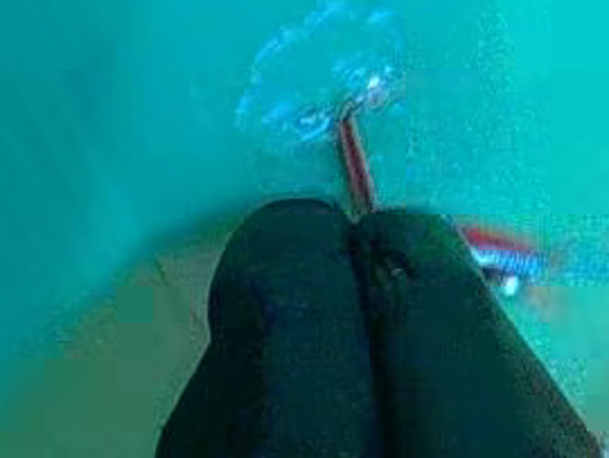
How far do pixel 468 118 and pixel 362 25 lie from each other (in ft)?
0.078

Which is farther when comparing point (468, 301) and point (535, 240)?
point (535, 240)

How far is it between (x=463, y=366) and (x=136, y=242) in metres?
0.040

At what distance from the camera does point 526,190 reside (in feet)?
0.424

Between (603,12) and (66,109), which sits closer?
(66,109)

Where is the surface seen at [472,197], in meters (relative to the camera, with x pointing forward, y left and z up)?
(0.123, -0.022, 0.004)

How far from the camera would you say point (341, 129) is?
104mm

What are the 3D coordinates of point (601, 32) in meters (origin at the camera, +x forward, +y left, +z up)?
(0.123, -0.040, 0.026)

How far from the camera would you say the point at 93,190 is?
0.088m

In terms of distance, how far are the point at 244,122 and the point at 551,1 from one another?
4.5 cm

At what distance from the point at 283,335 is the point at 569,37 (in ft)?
0.225

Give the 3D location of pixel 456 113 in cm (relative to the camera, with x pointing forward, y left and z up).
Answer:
(11.3, -1.9, 1.4)

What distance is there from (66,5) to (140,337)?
40 millimetres

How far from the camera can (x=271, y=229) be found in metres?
0.089

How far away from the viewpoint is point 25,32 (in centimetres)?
7.6

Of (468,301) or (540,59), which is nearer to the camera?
(468,301)

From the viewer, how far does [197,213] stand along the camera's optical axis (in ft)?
0.320

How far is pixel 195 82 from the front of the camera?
0.089 m

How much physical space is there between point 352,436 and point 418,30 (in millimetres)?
54

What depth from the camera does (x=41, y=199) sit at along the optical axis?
3.35 inches

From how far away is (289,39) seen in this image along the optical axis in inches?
3.67
